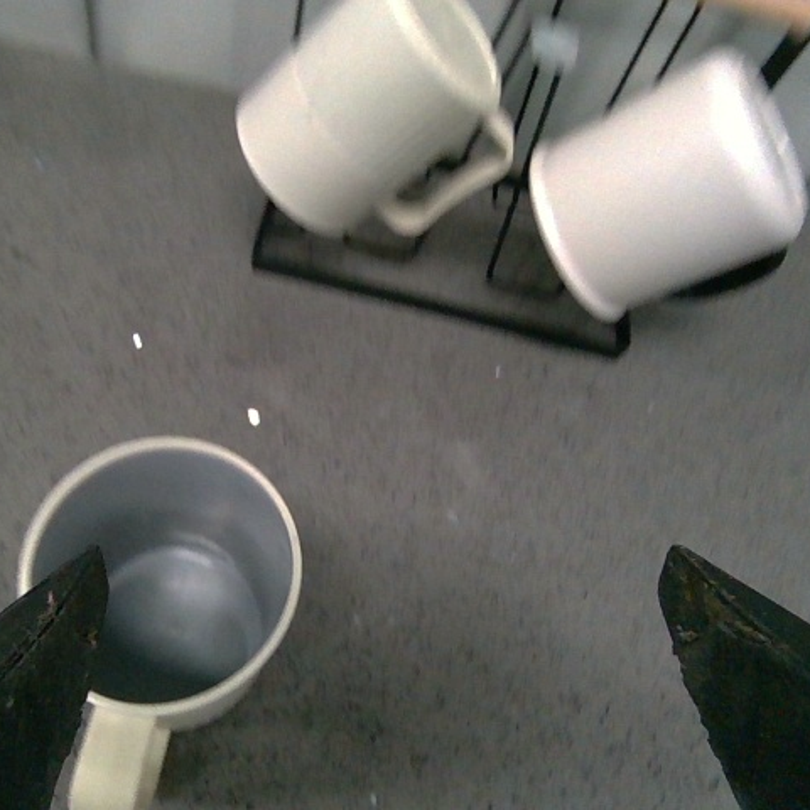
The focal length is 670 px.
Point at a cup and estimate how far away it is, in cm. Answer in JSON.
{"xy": [385, 88], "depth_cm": 26.7}
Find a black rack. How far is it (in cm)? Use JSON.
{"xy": [520, 296], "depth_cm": 40.3}
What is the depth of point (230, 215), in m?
0.407
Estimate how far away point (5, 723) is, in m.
0.072
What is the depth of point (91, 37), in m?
0.465
